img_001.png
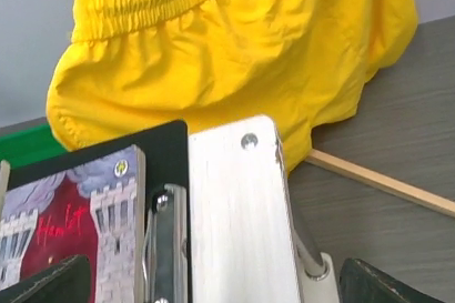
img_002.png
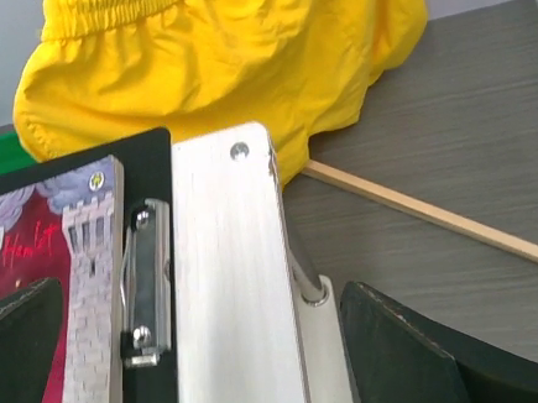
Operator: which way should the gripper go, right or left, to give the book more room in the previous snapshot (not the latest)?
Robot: Right.
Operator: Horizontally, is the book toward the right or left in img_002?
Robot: Left.
